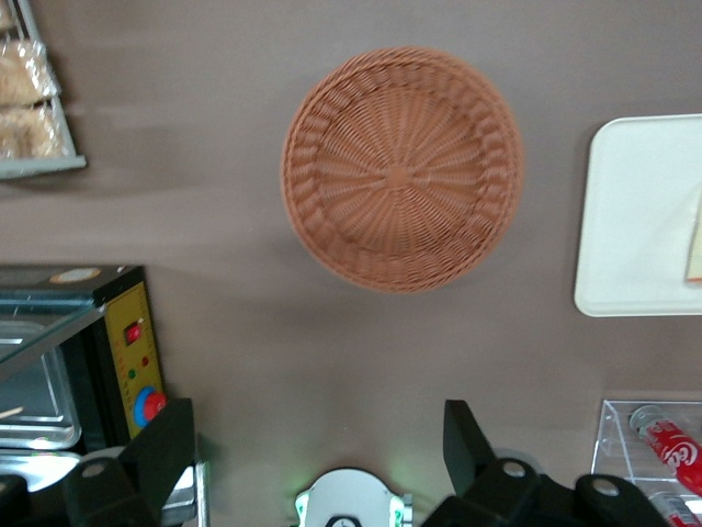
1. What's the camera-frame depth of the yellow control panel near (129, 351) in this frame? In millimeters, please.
603 millimeters.
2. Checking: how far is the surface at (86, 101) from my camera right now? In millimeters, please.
575 millimeters.
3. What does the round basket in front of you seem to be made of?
Woven wicker or rattan
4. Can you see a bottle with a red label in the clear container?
Yes, a bottle with a red label is lying in the clear container.
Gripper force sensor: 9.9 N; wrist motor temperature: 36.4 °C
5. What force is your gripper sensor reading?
My gripper force sensor is reading 9.9 N.
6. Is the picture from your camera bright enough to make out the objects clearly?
The scene is lit well enough to make out the objects clearly, with soft reflections on the grey surface.
